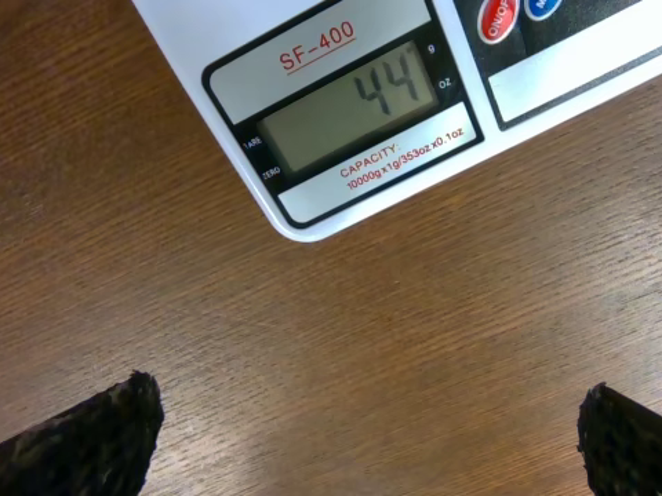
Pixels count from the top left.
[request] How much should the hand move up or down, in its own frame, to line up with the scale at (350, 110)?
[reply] 5.0 cm up
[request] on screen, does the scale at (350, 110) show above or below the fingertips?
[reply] above
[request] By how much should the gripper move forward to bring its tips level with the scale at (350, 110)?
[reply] 6.9 cm
